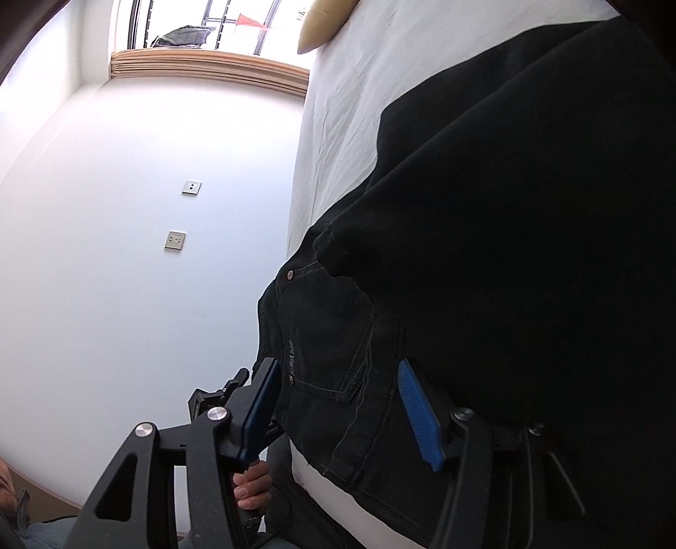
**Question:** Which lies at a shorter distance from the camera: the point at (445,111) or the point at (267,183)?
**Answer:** point at (445,111)

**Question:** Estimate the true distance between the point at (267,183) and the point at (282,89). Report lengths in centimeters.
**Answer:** 139.1

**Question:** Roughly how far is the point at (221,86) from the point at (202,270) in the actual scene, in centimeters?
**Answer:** 189.7

